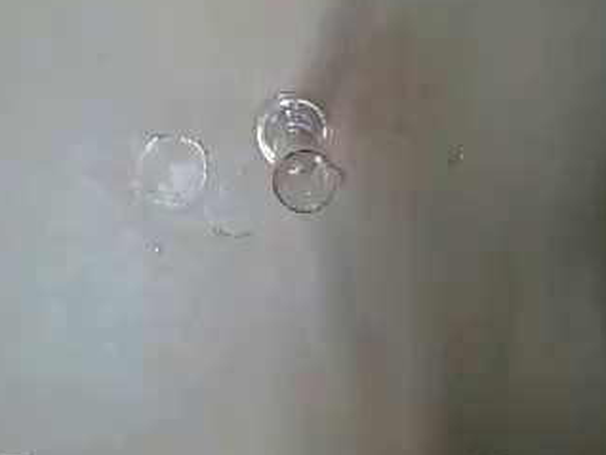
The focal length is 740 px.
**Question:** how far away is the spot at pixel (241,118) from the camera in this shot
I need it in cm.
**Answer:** 57.4

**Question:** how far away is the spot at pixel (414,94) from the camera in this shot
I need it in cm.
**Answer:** 57.7

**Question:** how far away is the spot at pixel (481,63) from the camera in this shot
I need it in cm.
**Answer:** 57.4

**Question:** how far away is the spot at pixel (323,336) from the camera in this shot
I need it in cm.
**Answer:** 61.9

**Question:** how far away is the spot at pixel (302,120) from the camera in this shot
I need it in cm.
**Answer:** 57.7

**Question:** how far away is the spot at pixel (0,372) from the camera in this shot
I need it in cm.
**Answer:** 61.1

